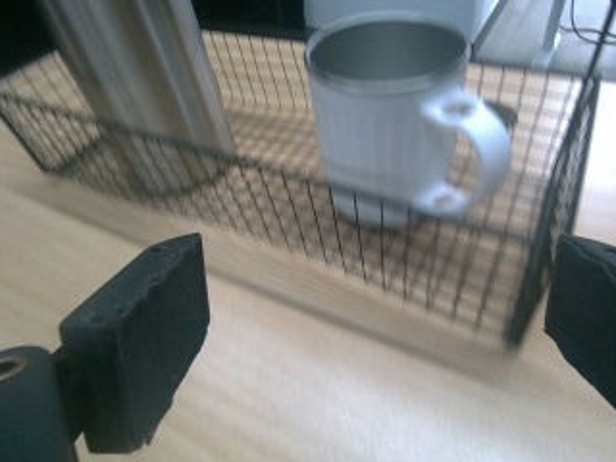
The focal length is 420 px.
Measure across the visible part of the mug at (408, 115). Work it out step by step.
True span: about 8.7 cm
Edges: (318, 131), (486, 103)
Span in the image = sqrt((486 - 318)^2 + (131 - 103)^2) = 170 px
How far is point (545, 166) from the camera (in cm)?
30.0
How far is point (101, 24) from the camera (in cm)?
22.9
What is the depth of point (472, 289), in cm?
23.4
